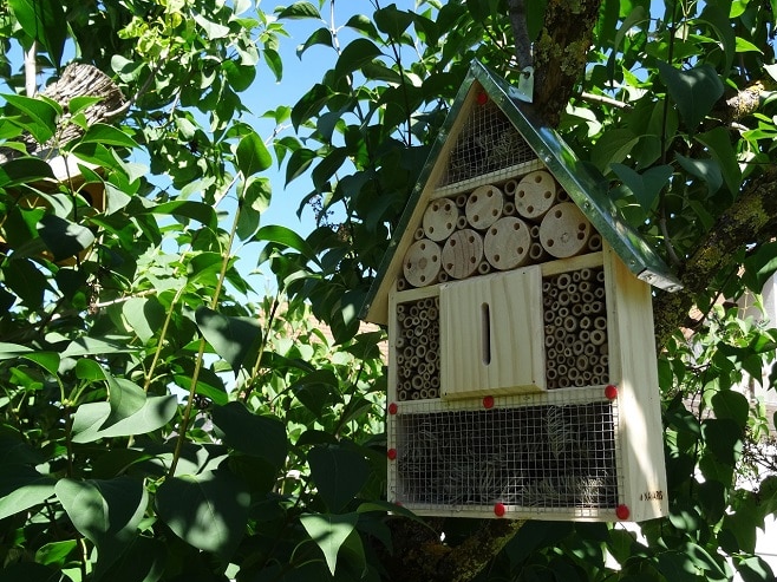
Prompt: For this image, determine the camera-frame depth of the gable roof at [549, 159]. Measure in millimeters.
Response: 1118 millimeters

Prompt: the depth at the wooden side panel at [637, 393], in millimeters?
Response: 1092 millimeters

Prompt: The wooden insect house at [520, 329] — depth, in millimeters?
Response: 1107 millimeters

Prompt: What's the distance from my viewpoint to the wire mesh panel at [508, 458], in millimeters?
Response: 1128 millimeters

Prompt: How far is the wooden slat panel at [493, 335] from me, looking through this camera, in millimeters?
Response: 1116 millimeters

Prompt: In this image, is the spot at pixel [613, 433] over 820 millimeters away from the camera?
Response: Yes

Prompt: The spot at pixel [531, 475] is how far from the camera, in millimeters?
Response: 1118 millimeters

